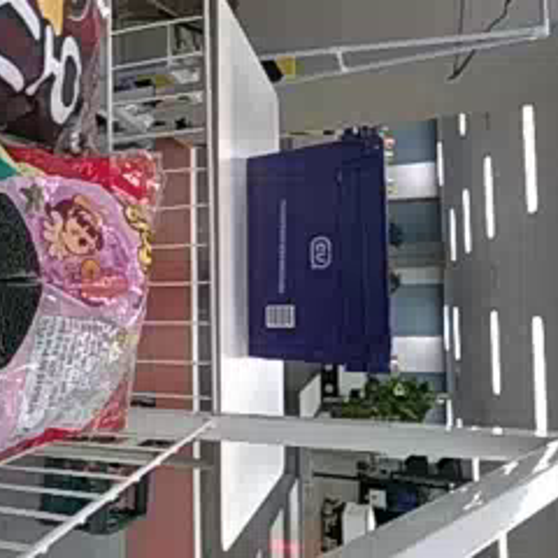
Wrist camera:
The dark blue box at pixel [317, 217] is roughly 31.4 cm across.
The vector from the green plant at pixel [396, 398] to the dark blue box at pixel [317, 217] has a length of 755.9 cm.
